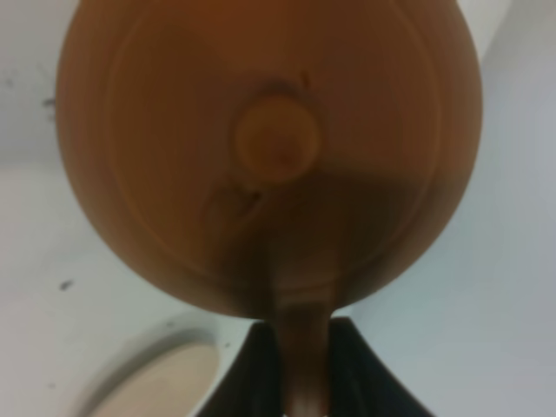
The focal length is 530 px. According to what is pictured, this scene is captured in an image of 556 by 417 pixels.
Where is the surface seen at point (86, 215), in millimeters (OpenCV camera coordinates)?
(-78, 3, 215)

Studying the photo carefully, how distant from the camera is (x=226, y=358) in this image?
0.392m

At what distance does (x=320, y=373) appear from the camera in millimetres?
104

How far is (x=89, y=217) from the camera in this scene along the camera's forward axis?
0.217 m

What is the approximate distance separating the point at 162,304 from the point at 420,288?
32.0 cm

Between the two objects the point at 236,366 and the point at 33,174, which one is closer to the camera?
the point at 236,366

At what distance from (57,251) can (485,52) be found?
0.344 m

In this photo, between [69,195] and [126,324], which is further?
[126,324]

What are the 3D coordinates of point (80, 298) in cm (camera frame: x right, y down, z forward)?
(-9.1, 4.1, 24.4)

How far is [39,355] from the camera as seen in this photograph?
249mm

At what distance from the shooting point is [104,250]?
0.235 metres

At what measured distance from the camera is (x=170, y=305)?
303 millimetres

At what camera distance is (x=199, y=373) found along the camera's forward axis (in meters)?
0.374

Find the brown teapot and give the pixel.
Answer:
(166, 130)

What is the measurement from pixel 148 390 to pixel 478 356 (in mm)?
331

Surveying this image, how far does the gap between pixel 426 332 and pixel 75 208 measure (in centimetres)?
42.3

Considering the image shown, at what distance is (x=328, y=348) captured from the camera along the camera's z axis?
102 mm

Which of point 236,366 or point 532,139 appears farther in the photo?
point 532,139
